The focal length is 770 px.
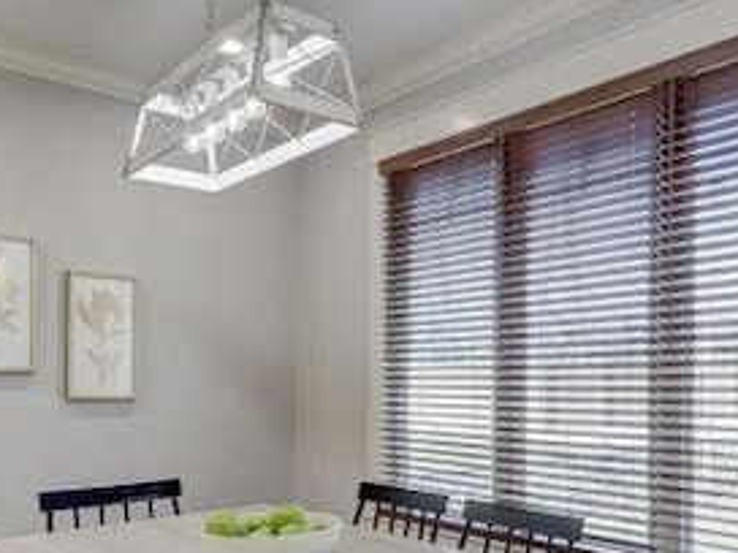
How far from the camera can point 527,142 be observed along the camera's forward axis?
3228 mm

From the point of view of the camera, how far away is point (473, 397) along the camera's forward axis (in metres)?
3.35

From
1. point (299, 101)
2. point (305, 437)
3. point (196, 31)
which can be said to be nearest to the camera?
point (299, 101)

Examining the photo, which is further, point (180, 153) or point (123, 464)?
point (123, 464)

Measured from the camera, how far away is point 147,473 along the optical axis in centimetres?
397

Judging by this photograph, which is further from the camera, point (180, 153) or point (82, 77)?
point (82, 77)

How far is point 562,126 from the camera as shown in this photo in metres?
3.07

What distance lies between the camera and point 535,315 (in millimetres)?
3086

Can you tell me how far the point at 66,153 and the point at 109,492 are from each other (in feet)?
5.82

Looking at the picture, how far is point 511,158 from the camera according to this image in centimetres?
330

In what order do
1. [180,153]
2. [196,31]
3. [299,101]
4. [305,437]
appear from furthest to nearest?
[305,437], [196,31], [180,153], [299,101]

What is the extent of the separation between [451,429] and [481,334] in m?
0.46

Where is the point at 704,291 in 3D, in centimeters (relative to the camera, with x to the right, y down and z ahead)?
(111, 5, 242)

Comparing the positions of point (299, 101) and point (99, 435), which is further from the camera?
point (99, 435)

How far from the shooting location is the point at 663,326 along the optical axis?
99.9 inches

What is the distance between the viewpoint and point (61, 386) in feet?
12.5

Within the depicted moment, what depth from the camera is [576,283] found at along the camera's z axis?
291cm

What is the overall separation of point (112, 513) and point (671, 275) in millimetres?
2676

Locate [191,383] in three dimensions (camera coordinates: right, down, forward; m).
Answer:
(-0.88, 0.57, 4.15)

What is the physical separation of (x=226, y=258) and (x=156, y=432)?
3.18ft

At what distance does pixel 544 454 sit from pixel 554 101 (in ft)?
4.55

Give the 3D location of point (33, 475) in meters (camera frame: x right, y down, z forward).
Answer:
(-1.46, 0.92, 3.69)

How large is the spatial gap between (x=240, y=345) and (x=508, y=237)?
174 cm
